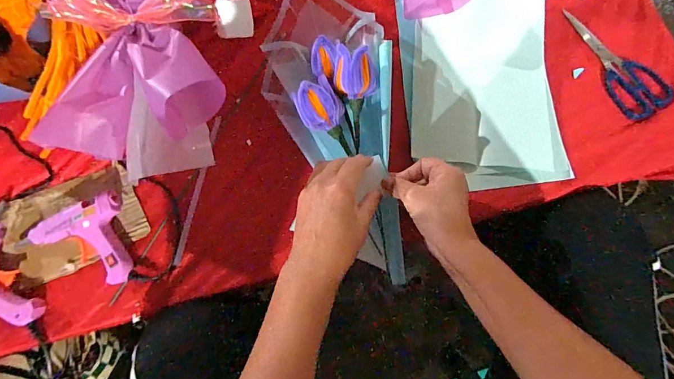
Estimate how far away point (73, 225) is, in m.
0.420
